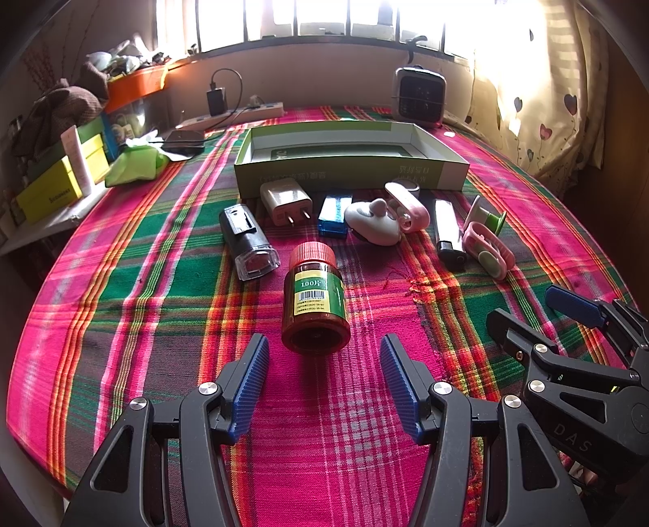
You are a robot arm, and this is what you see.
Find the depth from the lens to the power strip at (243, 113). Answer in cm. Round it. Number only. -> 44
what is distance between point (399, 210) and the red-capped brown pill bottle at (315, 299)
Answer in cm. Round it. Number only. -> 12
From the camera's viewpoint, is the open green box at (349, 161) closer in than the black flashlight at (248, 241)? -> No
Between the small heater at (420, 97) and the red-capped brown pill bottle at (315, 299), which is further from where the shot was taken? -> small heater
